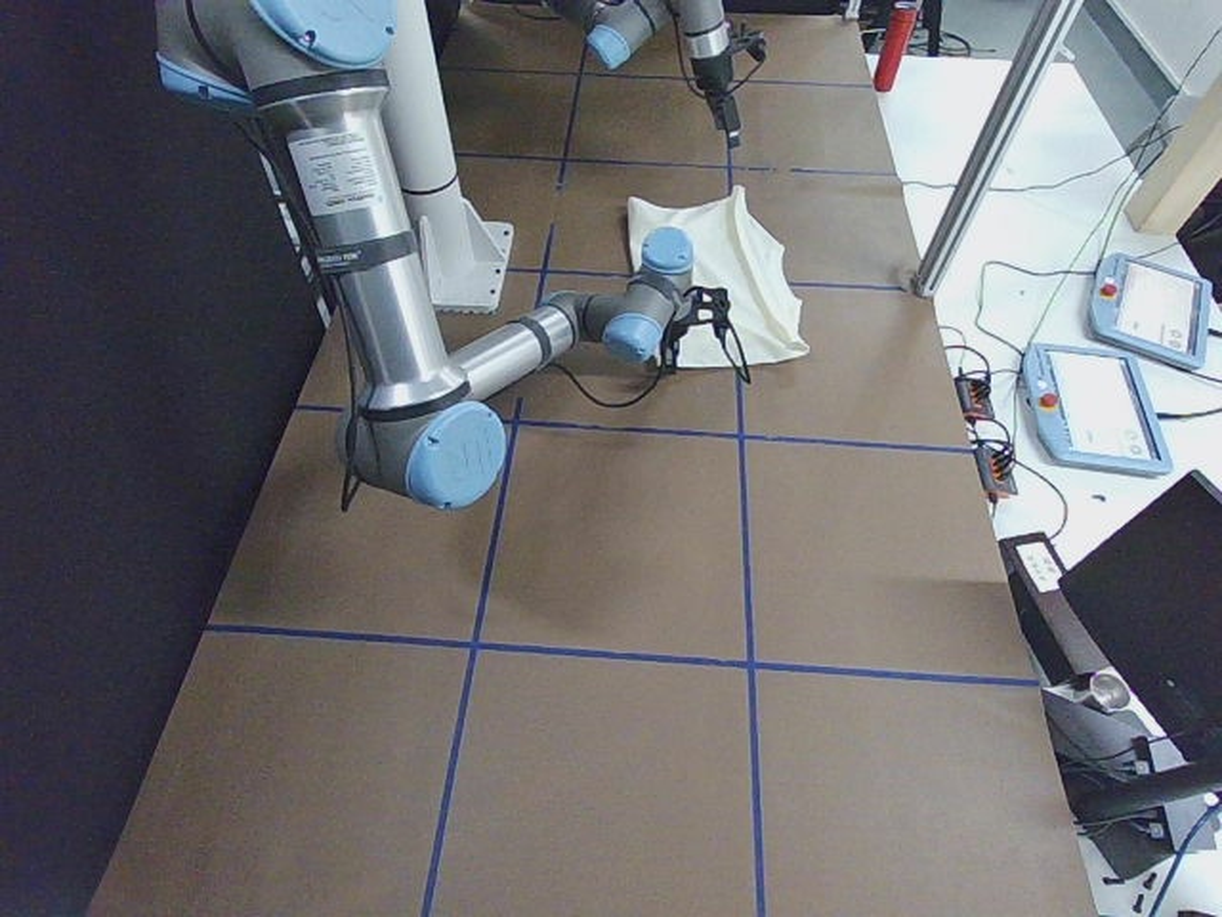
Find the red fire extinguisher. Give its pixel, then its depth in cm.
(900, 35), 196.3 cm
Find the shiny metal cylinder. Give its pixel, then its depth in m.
(1106, 688), 1.063 m
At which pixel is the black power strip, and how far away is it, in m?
(995, 463), 1.280 m
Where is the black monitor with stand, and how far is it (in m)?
(1152, 595), 0.864 m
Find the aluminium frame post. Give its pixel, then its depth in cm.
(1045, 33), 101.8 cm
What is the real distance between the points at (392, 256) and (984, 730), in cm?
95.2
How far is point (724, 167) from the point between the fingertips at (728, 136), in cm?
29.2
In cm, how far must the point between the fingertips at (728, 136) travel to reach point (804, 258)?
29.8
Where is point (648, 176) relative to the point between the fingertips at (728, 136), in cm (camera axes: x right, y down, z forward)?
-14.7, -2.2, 26.7
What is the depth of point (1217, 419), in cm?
139.2
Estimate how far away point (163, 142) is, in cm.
91.5
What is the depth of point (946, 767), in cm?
92.6
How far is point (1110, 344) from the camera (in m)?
1.48
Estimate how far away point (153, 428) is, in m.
0.95
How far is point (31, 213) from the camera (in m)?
0.73
